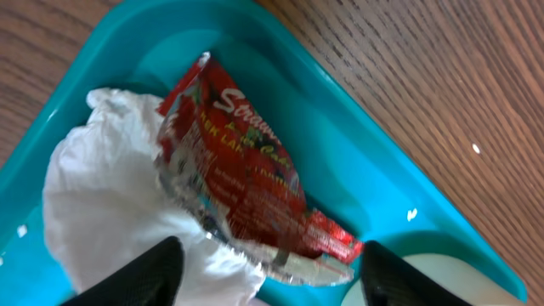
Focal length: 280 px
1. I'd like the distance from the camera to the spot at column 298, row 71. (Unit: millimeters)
approximately 113 mm
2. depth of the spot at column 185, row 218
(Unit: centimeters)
approximately 14 cm
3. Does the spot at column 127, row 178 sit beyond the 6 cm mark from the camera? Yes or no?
yes
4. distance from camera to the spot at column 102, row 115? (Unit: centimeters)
approximately 11 cm
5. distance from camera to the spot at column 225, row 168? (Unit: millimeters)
approximately 101 mm
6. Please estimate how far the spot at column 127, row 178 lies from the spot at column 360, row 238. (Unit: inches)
approximately 5 in
